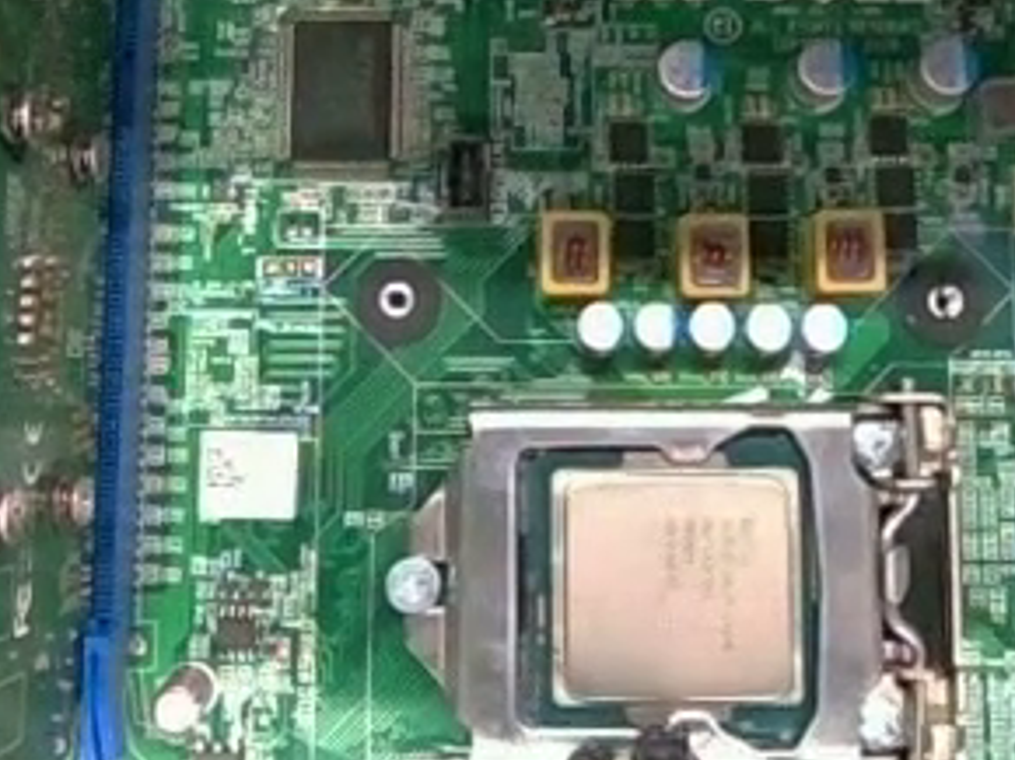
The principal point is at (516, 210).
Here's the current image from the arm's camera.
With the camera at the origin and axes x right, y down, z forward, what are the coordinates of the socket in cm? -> (5.2, 4.6, 18.3)
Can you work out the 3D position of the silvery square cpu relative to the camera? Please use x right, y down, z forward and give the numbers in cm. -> (2.1, 4.9, 17.8)
